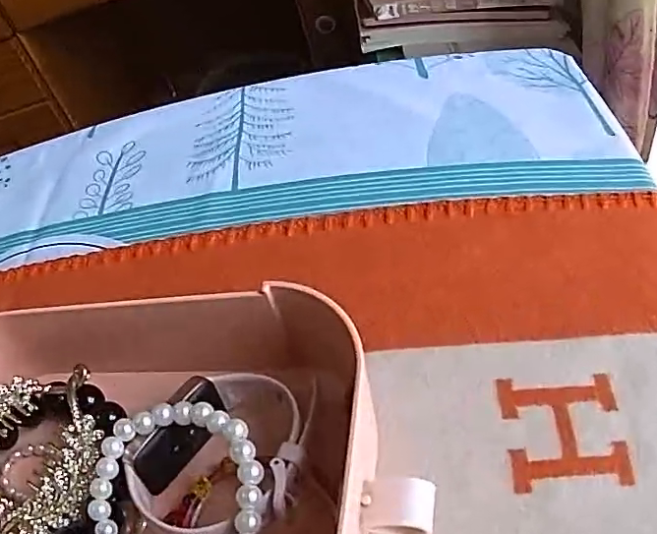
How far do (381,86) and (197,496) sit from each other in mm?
266

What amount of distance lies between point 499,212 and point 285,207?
0.338 feet

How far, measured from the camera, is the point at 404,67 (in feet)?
1.217

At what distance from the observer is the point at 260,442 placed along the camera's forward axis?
209mm

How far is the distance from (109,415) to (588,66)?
61.4cm

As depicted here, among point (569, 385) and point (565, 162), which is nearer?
point (569, 385)

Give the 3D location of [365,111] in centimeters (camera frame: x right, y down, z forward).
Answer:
(2.4, -9.0, 34.4)

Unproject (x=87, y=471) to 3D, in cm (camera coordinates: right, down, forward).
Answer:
(-8.7, 7.4, 19.7)

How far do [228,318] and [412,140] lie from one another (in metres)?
0.163

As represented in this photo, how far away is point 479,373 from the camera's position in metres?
0.218

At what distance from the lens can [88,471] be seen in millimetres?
197

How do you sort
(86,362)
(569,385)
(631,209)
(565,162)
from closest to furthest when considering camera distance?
(569,385) < (86,362) < (631,209) < (565,162)

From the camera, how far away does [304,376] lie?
0.218m

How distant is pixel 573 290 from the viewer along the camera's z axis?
236 mm

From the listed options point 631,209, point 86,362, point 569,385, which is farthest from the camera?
point 631,209

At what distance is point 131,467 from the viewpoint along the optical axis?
0.597ft

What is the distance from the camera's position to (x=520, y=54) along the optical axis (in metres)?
0.367

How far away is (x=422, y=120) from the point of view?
0.329 m

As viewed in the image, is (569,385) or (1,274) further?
(1,274)

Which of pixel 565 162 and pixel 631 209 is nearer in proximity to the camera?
pixel 631 209

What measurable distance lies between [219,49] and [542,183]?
1133 mm

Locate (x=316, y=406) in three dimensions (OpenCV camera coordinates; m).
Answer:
(-0.004, 0.047, 0.200)

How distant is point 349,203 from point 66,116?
0.985 meters
